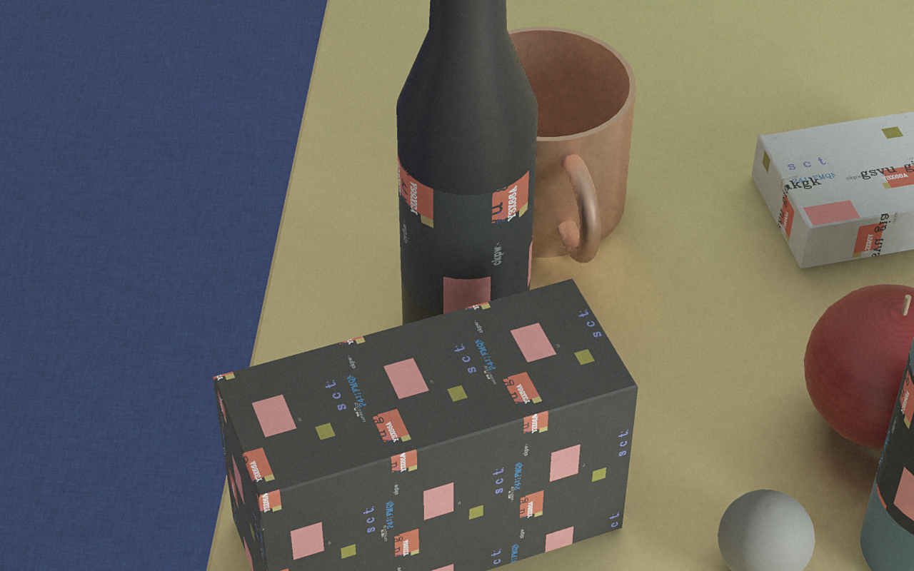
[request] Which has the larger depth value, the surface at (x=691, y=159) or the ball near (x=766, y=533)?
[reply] Of the surface at (x=691, y=159) and the ball near (x=766, y=533), the one with the larger depth is the surface at (x=691, y=159).
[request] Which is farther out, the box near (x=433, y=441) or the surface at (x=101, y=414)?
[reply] As for the box near (x=433, y=441) and the surface at (x=101, y=414), the farther away is the surface at (x=101, y=414).
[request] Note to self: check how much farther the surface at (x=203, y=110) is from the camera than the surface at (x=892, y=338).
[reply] The distance from the camera to the surface at (x=203, y=110) exceeds that to the surface at (x=892, y=338) by 117cm.
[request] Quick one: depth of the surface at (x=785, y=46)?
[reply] Seen from the camera, the surface at (x=785, y=46) lies at a depth of 100cm.
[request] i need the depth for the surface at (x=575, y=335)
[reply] The z-distance from the camera to the surface at (x=575, y=335) is 71cm.
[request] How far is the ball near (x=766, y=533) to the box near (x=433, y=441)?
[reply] From the ball near (x=766, y=533) to the box near (x=433, y=441) it is 15cm.
